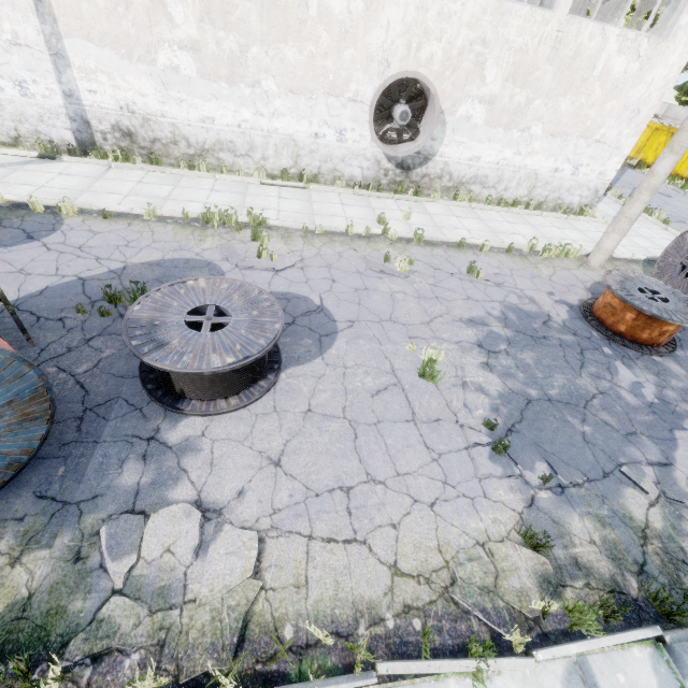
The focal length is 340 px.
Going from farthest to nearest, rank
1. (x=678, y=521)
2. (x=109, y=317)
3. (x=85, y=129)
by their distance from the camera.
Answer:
(x=85, y=129)
(x=109, y=317)
(x=678, y=521)

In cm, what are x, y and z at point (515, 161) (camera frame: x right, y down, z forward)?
(624, -663, 1252)

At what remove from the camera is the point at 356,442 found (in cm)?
473

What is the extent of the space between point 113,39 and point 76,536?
12.0m

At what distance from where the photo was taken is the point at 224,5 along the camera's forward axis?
894cm

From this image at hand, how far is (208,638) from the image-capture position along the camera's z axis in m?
3.01

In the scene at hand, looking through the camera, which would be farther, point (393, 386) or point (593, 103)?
point (593, 103)

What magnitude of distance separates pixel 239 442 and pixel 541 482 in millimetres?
4084

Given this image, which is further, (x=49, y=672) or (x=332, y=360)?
(x=332, y=360)

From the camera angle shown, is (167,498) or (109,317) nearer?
(167,498)

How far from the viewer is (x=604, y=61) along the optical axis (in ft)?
35.3

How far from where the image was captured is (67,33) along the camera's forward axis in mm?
8945

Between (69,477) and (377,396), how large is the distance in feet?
13.0

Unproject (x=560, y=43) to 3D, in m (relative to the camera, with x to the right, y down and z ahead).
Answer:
(6.49, -9.01, 10.31)

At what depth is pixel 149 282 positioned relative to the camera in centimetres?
664

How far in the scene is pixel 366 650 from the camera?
3141 millimetres

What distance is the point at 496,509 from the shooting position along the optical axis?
4324 millimetres

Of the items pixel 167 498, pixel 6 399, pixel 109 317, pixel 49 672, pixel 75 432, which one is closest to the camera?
pixel 49 672

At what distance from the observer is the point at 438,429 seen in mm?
5098

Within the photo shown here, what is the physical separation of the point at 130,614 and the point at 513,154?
50.2ft

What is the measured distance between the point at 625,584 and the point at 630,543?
57cm

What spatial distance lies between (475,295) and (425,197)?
644 cm

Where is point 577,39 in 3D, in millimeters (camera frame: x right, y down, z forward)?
(6993, -9115, 10289)
